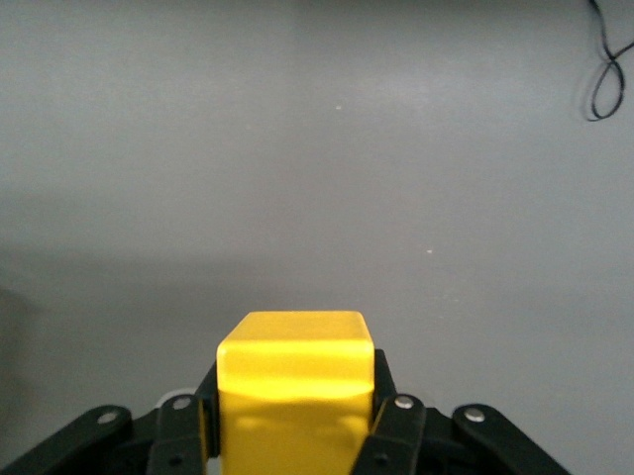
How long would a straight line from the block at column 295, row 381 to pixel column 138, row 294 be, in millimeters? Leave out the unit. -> 522
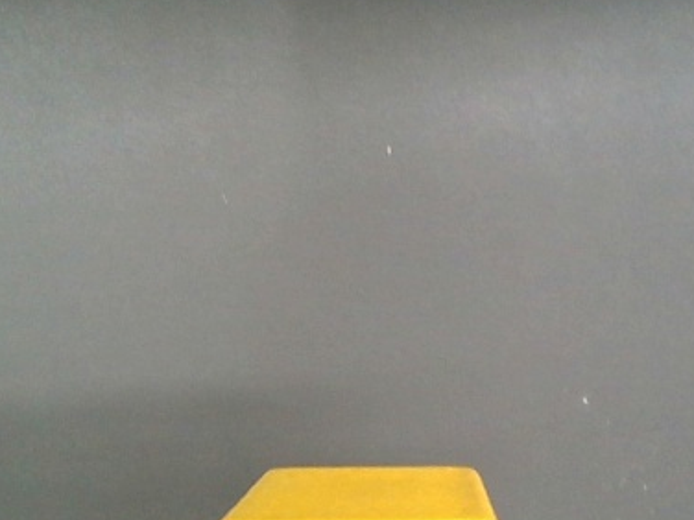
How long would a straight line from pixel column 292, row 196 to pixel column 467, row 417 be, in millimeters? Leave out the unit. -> 208
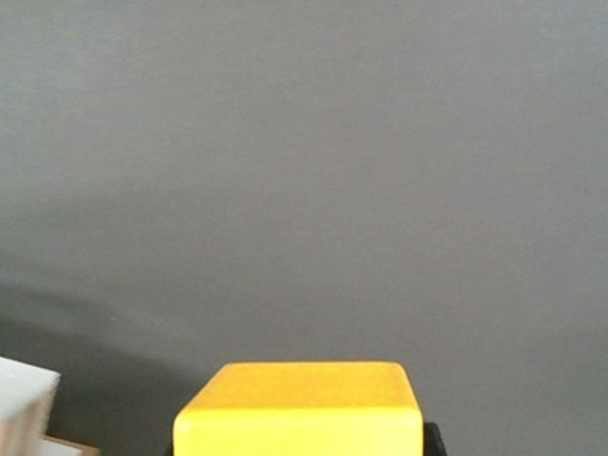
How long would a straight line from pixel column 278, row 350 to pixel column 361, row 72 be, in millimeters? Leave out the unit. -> 250
